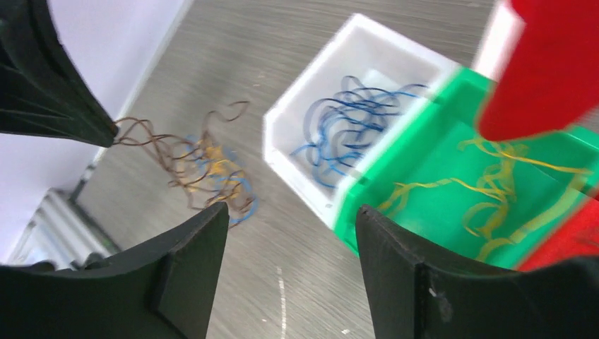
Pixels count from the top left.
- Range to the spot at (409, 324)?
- Maybe 8.0 cm.
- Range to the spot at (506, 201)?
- Maybe 27.1 cm.
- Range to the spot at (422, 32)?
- Maybe 35.4 cm.
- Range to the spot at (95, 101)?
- Maybe 22.4 cm.
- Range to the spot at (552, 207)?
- Maybe 19.8 cm.
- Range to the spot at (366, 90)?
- Maybe 35.8 cm.
